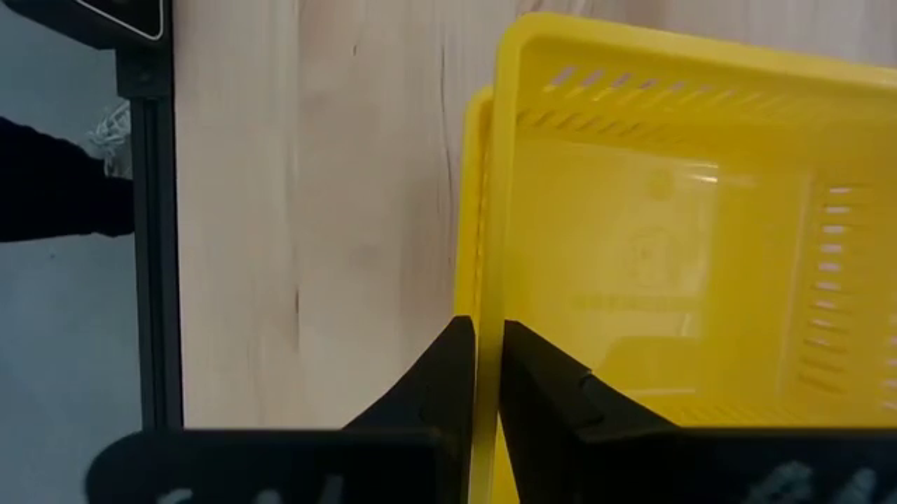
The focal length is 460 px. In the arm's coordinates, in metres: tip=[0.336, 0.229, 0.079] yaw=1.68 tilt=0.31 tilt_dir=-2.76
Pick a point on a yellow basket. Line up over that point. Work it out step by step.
Yellow basket: at (677, 237)
Going straight down, the gripper lands at: (488, 282)
Gap right in the picture: about 0.072 m
Gap up in the picture: about 0.021 m
Picture right, in the arm's axes = (cos(yaw), sin(yaw)) = (cos(1.68), sin(1.68)) = (-0.109, 0.994)
Picture up, in the arm's axes = (-sin(yaw), cos(yaw)) = (-0.994, -0.109)
Move = gap right * picture right + gap up * picture up = 0.072 * (-0.109, 0.994) + 0.021 * (-0.994, -0.109) = (-0.029, 0.069) m
Target = tip + move = (0.336, 0.229) + (-0.029, 0.069) = (0.307, 0.298) m
Distance to move = sqrt((-0.029)^2 + 0.069^2) = 0.075 m
Lined up to begin with (within 0.02 m)? 0.075 >= 0.02, so no
